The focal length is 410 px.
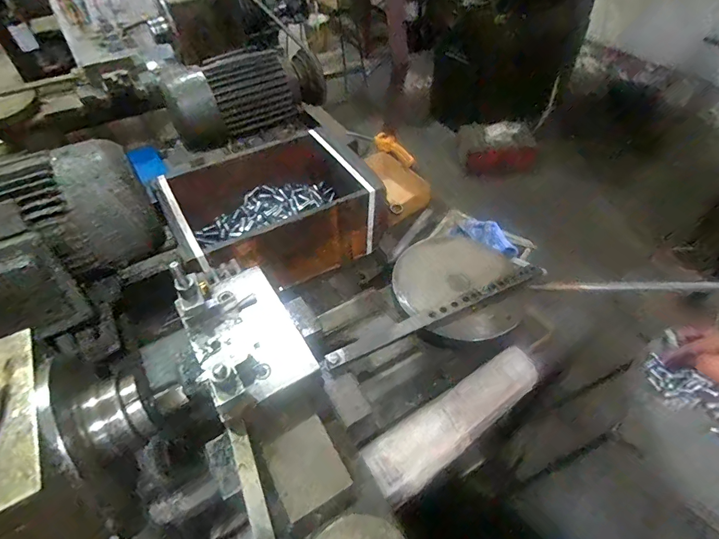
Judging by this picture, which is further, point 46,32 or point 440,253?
point 46,32

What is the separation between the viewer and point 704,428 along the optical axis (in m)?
0.694

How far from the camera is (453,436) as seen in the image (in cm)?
57.9

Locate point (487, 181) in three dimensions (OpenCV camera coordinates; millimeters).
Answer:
(745, -509, 2365)

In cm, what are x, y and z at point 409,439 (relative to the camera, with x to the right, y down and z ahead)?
(7.0, 23.9, 56.9)

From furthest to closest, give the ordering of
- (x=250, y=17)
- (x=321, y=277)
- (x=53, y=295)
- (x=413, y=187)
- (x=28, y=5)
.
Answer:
(x=28, y=5)
(x=250, y=17)
(x=413, y=187)
(x=321, y=277)
(x=53, y=295)

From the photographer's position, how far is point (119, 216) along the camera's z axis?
57.6 centimetres

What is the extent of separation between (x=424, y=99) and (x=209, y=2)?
158.8 centimetres

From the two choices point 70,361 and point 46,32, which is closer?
point 70,361

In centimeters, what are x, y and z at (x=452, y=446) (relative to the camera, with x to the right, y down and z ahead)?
(13.2, 25.2, 57.6)

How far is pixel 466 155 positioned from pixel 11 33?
245.9 centimetres

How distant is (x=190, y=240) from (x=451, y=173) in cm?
200.4

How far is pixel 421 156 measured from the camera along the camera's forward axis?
8.397ft

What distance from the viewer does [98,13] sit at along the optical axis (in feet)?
7.217

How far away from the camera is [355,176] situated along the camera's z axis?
0.729 metres

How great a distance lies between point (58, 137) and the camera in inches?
40.94

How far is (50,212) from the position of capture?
536 mm

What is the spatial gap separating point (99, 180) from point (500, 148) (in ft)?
6.721

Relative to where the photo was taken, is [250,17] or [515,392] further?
[250,17]

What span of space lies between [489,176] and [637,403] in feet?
5.778

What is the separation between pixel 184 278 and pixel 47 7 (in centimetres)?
251.7

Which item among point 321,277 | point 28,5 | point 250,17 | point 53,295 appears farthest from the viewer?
point 28,5

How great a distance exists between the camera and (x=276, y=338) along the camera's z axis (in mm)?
474
